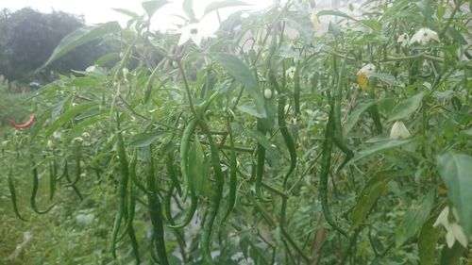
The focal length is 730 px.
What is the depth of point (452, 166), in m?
0.496
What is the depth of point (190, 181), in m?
0.637
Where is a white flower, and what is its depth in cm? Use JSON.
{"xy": [451, 229], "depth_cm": 57.1}
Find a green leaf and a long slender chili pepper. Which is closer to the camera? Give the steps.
Green leaf: pixel (81, 39), depth ~ 58.3 cm
Long slender chili pepper: pixel (214, 193), depth ~ 66.6 cm
Depths: 58.3 < 66.6
Answer: green leaf
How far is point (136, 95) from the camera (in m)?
0.722
